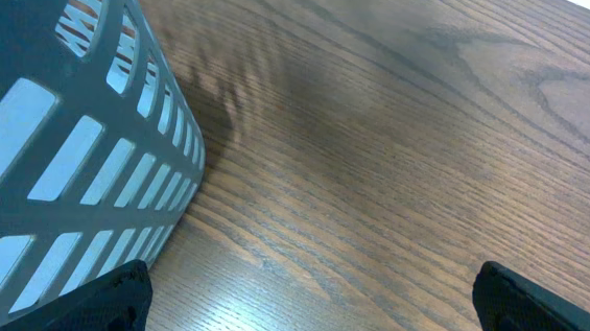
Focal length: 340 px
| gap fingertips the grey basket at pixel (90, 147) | 0.074 metres |
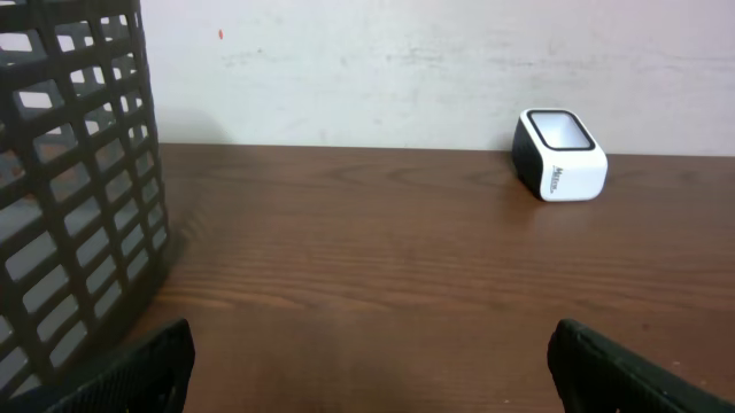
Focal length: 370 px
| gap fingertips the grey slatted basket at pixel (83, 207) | 0.209 metres |
